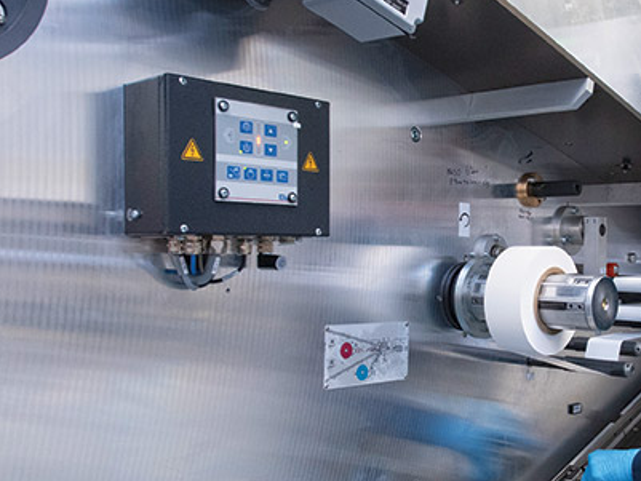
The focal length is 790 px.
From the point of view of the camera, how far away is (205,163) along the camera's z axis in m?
0.92

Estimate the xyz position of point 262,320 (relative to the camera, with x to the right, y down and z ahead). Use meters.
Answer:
(-0.07, 0.11, 1.06)

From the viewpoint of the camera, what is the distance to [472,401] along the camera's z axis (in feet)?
4.29

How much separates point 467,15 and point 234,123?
364mm

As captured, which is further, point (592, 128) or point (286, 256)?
point (592, 128)

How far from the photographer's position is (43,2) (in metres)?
0.86

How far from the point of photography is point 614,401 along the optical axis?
155 cm

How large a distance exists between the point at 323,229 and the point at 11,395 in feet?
1.27

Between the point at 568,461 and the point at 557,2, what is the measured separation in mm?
864

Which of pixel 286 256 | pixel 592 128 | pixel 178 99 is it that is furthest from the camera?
pixel 592 128

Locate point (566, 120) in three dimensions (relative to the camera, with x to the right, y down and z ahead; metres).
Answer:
(0.43, -0.21, 1.33)

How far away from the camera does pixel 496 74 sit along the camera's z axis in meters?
1.22

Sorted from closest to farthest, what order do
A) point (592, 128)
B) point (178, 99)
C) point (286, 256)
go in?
point (178, 99), point (286, 256), point (592, 128)

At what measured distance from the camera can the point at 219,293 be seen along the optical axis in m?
1.02

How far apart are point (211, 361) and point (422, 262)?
397 millimetres

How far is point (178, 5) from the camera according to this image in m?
1.01

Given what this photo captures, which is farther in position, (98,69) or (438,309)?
(438,309)

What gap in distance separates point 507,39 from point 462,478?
71 cm

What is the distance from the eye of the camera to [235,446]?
3.39 feet

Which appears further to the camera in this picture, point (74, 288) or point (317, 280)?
point (317, 280)

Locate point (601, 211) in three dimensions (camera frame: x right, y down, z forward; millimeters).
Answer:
(574, -59, 1529)

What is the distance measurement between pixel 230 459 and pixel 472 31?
26.2 inches

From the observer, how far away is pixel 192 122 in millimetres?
919
